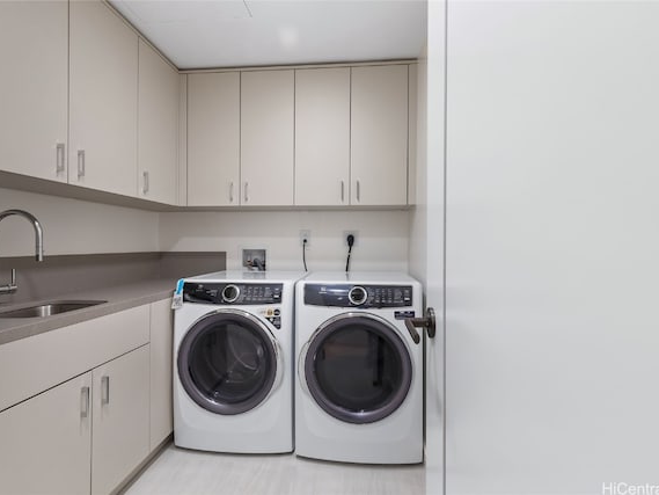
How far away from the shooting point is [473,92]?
54 cm

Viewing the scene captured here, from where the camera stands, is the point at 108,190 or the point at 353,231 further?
the point at 353,231

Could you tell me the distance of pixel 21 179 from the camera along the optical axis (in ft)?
4.65

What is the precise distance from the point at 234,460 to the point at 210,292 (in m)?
0.91

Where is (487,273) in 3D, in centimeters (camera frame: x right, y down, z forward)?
(20, 3, 48)

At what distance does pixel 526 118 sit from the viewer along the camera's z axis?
0.37 metres

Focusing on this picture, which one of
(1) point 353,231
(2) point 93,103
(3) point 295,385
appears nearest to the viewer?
(2) point 93,103

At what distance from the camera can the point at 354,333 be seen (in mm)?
1964

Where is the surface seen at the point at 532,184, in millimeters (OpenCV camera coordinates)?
(192, -59, 351)

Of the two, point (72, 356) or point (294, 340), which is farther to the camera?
point (294, 340)

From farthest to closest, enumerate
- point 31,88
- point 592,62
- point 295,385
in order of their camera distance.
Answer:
point 295,385 → point 31,88 → point 592,62

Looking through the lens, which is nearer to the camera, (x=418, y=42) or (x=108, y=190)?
(x=108, y=190)

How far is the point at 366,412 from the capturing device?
1929 mm

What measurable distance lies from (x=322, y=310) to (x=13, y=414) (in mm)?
1268

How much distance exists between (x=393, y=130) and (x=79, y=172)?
1764mm

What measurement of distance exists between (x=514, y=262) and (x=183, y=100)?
2631mm

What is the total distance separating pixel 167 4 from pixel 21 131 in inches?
38.6

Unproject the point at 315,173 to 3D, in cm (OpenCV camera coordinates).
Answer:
(-9, -49, 246)

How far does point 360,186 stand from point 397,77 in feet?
2.41

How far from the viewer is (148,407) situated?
186 cm

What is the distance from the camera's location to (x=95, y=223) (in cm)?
217

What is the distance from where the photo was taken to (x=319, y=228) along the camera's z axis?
274cm

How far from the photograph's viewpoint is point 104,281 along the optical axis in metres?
2.23
